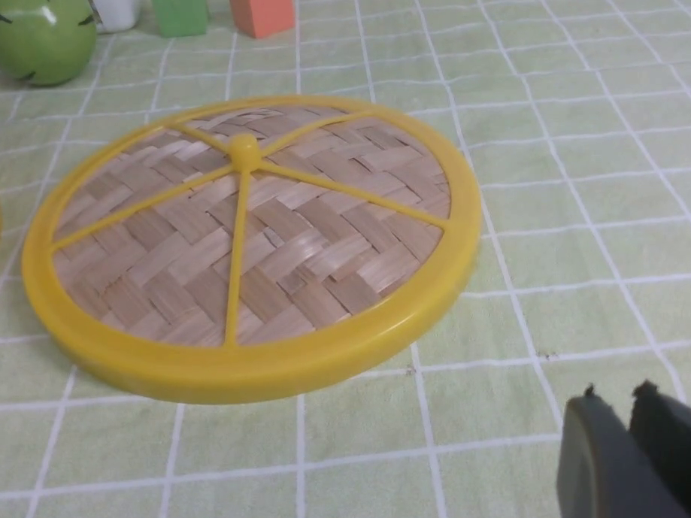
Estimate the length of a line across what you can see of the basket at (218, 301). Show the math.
Real size ≈ 21.3 cm
Opposite edges: (25, 283), (480, 216)
Apparent size = √((480 - 25)² + (283 - 216)²) = 460 px
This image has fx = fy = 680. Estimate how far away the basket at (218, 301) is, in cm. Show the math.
Depth = focal length × real size / apparent size = 680 × 21.3 / 460 = 31.5 cm
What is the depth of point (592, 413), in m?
0.108
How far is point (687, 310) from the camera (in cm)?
29.5
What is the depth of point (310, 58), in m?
0.493
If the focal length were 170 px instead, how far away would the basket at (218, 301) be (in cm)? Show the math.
Depth = focal length × real size / apparent size = 170 × 21.3 / 460 = 7.9 cm
